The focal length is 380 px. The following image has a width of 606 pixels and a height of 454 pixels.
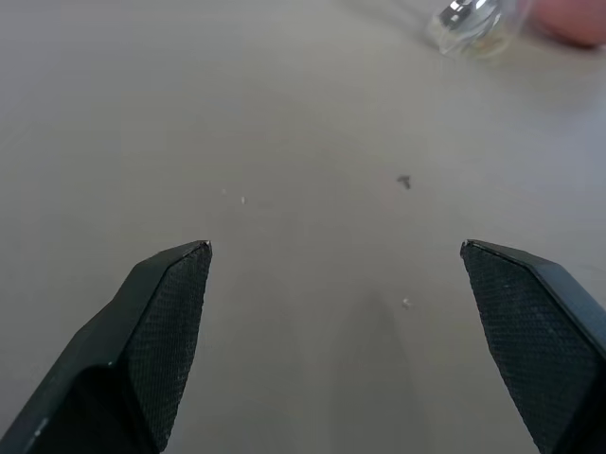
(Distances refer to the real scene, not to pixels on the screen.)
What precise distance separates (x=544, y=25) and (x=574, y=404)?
13.80 inches

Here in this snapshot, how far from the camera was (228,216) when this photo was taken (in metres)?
0.143

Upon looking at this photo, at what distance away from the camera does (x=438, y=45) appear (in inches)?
10.92

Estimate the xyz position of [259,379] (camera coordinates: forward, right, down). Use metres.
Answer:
(0.102, -0.012, 0.042)

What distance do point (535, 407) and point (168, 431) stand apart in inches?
2.74

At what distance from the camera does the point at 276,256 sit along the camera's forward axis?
135mm

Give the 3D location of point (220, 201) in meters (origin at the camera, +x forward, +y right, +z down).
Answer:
(0.147, -0.033, -0.010)

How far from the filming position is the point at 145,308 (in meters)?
0.065

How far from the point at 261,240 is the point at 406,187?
0.244ft

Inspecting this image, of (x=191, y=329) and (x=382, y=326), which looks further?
(x=382, y=326)

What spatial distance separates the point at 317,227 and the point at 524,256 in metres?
0.079

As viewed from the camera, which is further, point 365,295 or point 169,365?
point 365,295

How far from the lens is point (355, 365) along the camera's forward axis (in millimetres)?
114

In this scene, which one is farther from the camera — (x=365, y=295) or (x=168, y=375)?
(x=365, y=295)

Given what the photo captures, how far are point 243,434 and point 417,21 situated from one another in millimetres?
322

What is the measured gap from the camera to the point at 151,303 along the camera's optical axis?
0.066 m

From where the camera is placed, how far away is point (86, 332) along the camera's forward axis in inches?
2.42

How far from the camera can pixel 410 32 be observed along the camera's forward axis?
0.934 feet

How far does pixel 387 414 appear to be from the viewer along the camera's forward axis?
103mm

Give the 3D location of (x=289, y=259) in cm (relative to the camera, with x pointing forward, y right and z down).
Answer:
(13.5, -0.5, 1.1)

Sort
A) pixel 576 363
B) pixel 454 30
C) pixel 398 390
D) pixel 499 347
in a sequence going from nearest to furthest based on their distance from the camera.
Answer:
pixel 576 363
pixel 499 347
pixel 398 390
pixel 454 30

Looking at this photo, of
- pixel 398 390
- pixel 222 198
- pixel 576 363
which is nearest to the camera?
pixel 576 363
